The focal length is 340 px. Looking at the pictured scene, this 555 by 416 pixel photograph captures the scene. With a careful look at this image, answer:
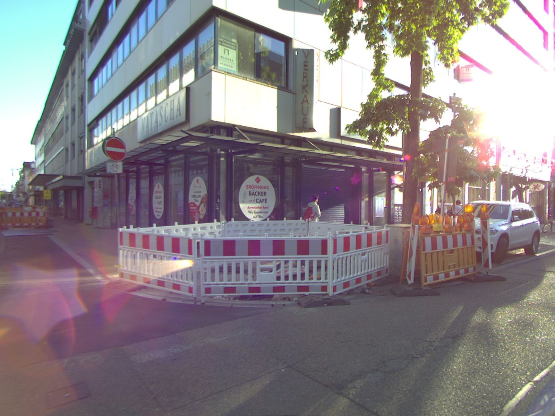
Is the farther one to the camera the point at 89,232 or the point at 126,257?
the point at 89,232

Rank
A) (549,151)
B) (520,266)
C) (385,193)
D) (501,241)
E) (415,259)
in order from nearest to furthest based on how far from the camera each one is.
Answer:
(415,259)
(520,266)
(501,241)
(385,193)
(549,151)

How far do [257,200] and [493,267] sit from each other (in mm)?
6869

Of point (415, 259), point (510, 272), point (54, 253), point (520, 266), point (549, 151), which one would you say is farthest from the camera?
point (549, 151)

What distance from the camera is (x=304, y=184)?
1219 cm

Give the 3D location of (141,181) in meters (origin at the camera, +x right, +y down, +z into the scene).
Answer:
(-6.29, -1.19, 16.21)

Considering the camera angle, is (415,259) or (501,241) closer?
(415,259)

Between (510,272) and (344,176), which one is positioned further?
(344,176)

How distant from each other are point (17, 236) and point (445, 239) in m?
19.0

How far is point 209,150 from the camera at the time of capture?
33.5 ft

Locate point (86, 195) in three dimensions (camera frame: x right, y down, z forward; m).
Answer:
(-13.19, -0.82, 24.40)

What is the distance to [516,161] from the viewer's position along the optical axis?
2339 centimetres

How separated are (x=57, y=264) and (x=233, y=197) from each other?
4.96 metres

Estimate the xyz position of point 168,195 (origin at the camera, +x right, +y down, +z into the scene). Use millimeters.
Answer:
(-4096, -449, 13203)

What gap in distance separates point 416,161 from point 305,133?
4137 millimetres

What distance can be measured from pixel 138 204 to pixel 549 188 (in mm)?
32574

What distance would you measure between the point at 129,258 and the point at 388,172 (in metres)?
11.9

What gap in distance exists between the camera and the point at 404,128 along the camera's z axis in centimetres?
931

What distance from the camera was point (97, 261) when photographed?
31.9 ft

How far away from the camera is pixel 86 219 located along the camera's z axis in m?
24.4

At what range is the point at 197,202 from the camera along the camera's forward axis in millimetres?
11165

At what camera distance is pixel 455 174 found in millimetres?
7873

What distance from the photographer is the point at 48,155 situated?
162ft
